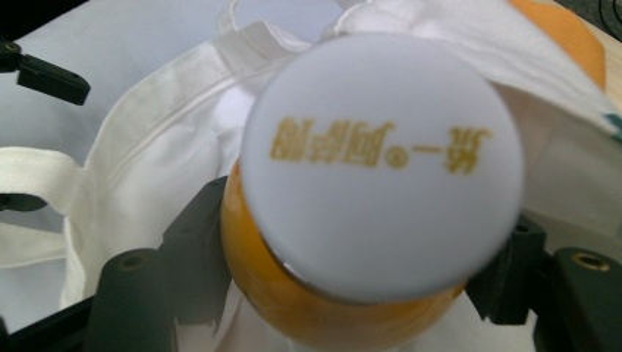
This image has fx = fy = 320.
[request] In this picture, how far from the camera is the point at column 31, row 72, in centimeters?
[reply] 21.4 centimeters
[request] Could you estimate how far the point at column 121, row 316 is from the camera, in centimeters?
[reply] 5.5 centimeters
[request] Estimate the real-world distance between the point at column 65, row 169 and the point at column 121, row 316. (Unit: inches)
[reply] 3.9 inches
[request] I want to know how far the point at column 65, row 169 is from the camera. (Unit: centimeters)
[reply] 12.6 centimeters
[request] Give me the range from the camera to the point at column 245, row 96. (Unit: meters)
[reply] 0.222 meters
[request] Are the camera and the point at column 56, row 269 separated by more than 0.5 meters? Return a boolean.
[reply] False
